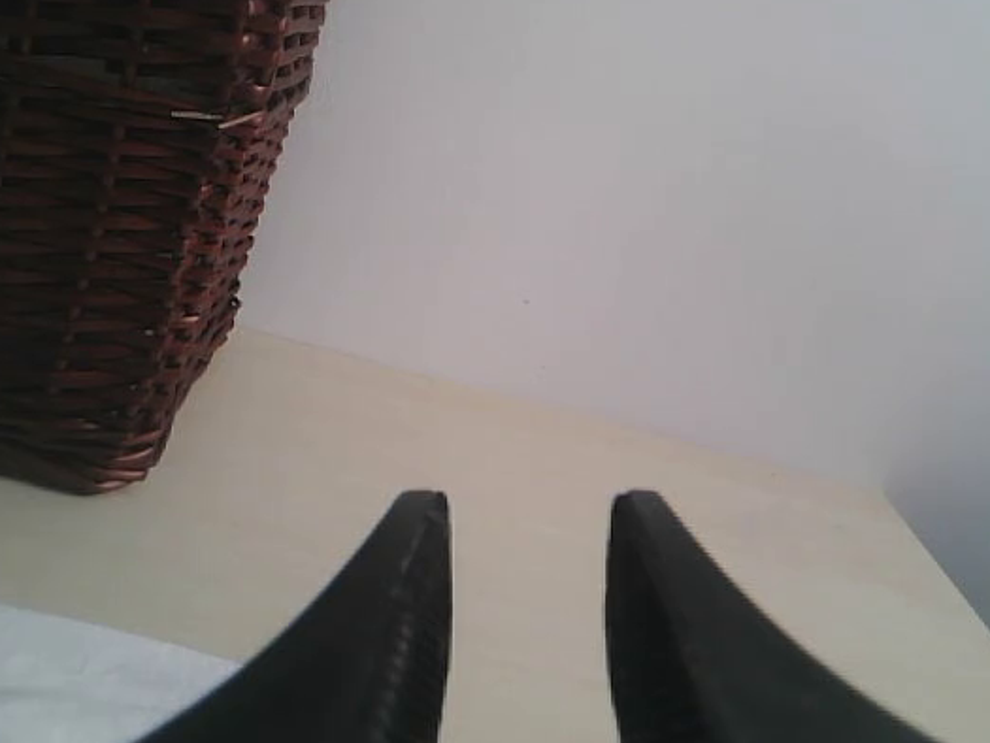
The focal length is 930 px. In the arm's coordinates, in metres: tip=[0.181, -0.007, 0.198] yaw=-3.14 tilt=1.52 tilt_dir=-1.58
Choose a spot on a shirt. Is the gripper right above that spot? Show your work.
Shirt: pixel (40, 696)
Spot straight below the gripper: below the image
Offset right in the image ≈ -0.110 m
Offset up in the image ≈ 0.157 m
Image right, in the arm's axes = (cos(yaw), sin(yaw)) = (cos(-3.14), sin(-3.14)) = (-1.000, -0.002)
Image up, in the arm's axes = (-sin(yaw), cos(yaw)) = (0.002, -1.000)
Move = offset right × image right + offset up × image up = -0.110 × (-1.000, -0.002) + 0.157 × (0.002, -1.000) = (0.110, -0.157) m
Target = tip + move = (0.181, -0.007) + (0.110, -0.157) = (0.291, -0.164) m
Length of the move = √(0.110² + (-0.157)²) = 0.192 m
Lined up (within 0.02 m)? 0.192 ≥ 0.02, so no
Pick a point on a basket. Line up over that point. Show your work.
Basket: pixel (97, 168)
Spot straight below the gripper: below the image
Offset right in the image ≈ -0.167 m
Offset up in the image ≈ 0.302 m
Image right, in the arm's axes = (cos(yaw), sin(yaw)) = (cos(-3.14), sin(-3.14)) = (-1.000, -0.002)
Image up, in the arm's axes = (-sin(yaw), cos(yaw)) = (0.002, -1.000)
Move = offset right × image right + offset up × image up = -0.167 × (-1.000, -0.002) + 0.302 × (0.002, -1.000) = (0.168, -0.302) m
Target = tip + move = (0.181, -0.007) + (0.168, -0.302) = (0.349, -0.309) m
Length of the move = √(0.168² + (-0.302)²) = 0.346 m
Lined up before moving (within 0.02 m)? 0.346 ≥ 0.02, so no
